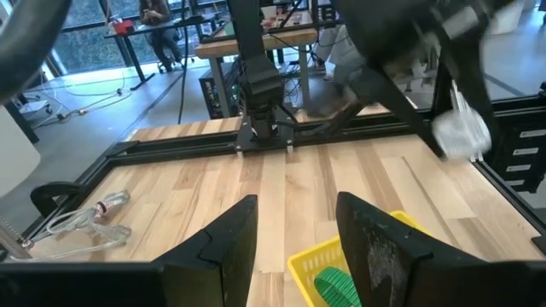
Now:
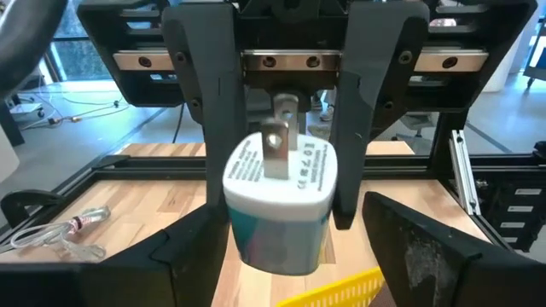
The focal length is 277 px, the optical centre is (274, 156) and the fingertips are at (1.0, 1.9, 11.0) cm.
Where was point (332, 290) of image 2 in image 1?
[329, 246]
